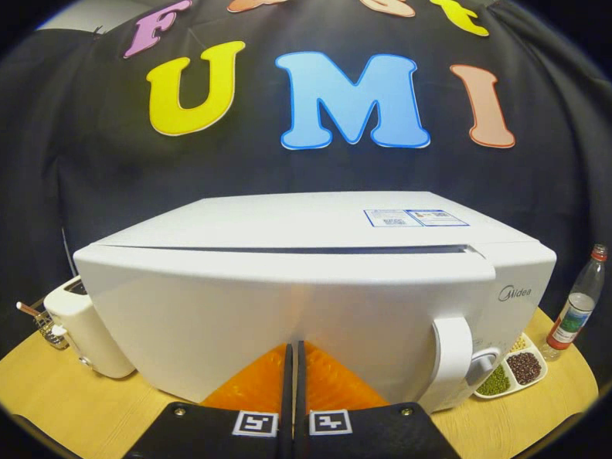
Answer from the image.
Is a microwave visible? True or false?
true

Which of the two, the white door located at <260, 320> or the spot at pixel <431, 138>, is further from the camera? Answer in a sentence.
The spot at pixel <431, 138> lies farther out.

